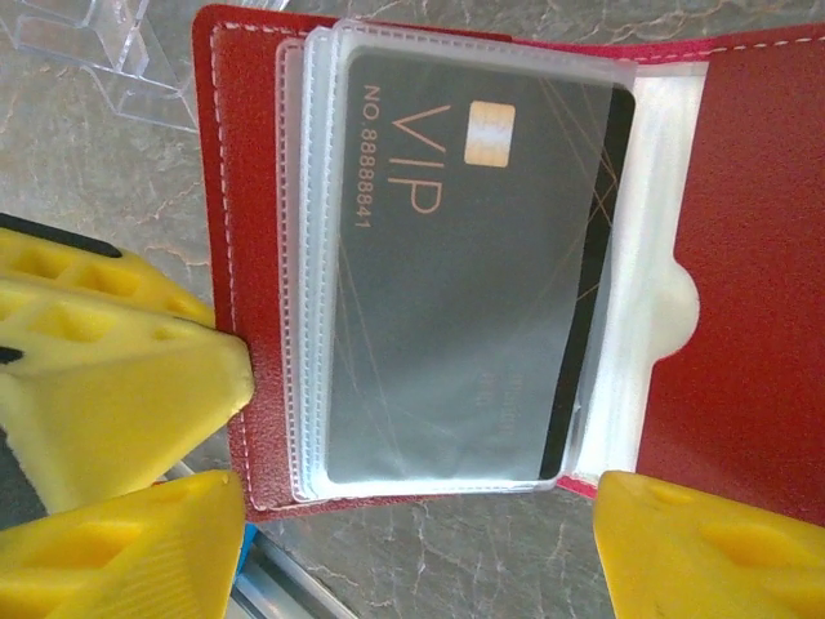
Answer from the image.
1. Please state the horizontal and vertical adjustment that aligns the gripper's axis with the grey card at (x=451, y=271).
A. right: 1 centimetre; down: 4 centimetres
B. right: 1 centimetre; up: 4 centimetres
B
